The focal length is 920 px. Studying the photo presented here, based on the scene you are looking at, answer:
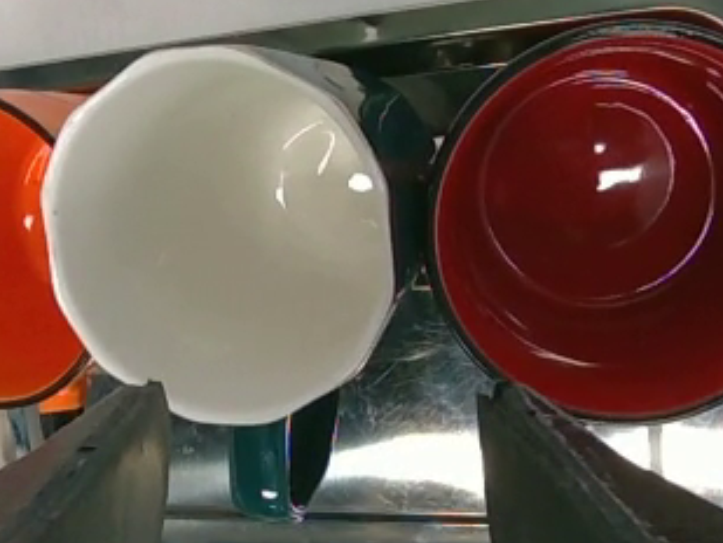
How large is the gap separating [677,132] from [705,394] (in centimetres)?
9.1

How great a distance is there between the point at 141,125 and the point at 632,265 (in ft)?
0.49

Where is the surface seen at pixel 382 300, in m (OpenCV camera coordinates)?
(0.004, 0.006, 0.188)

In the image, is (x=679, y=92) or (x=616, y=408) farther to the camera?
(x=679, y=92)

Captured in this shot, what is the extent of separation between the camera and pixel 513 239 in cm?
28.0

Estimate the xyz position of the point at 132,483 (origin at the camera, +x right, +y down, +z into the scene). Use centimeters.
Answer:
(-3.0, 2.8, 11.9)

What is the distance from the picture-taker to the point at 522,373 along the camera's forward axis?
0.695 feet

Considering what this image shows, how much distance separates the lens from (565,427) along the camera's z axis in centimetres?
11.8

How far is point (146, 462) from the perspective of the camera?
0.13m

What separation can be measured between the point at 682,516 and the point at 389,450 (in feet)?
0.76

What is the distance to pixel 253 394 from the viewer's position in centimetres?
19.9

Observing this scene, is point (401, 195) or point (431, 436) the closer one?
point (401, 195)

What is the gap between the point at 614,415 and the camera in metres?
0.20

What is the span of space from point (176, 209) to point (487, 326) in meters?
0.08

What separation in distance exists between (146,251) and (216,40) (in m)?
0.11

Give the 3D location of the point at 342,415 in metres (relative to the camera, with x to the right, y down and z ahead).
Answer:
(-0.007, 0.050, 0.317)

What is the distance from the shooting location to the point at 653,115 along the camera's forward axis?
262 mm

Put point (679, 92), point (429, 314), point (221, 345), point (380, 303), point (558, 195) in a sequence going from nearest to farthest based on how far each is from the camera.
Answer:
point (380, 303), point (221, 345), point (679, 92), point (558, 195), point (429, 314)

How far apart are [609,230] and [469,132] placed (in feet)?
0.29

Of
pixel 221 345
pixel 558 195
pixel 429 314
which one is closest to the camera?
pixel 221 345

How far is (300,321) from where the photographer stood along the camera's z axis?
0.21 meters

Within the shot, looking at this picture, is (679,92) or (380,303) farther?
(679,92)

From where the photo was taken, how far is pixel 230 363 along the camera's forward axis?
20.5cm
